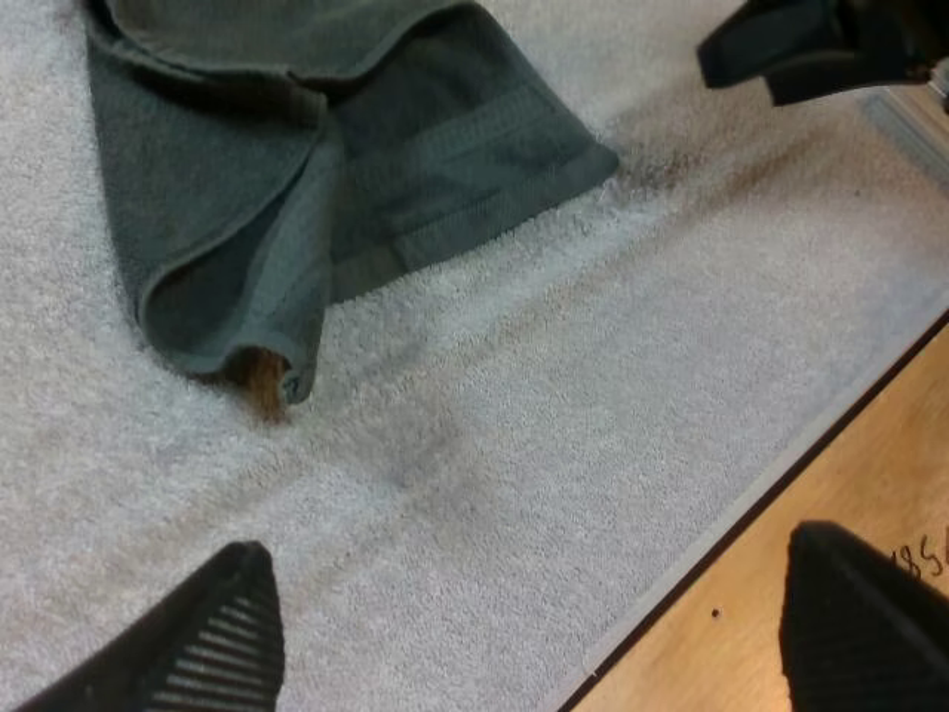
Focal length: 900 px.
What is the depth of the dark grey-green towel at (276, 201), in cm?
42.7
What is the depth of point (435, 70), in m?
0.475
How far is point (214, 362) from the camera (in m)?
0.373
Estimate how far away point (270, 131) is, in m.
0.429
